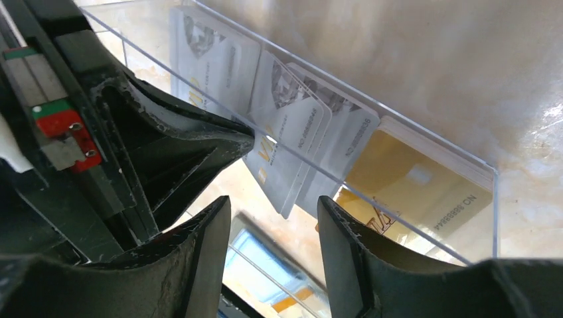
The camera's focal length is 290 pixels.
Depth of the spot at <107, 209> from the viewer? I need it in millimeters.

approx. 101mm

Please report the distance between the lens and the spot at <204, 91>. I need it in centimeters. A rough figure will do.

approx. 18cm

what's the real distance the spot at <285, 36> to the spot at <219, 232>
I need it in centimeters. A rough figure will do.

approx. 10cm

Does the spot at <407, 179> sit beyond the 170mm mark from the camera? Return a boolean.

false

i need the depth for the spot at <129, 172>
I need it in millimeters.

approx. 104mm

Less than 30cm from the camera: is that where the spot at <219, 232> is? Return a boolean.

true

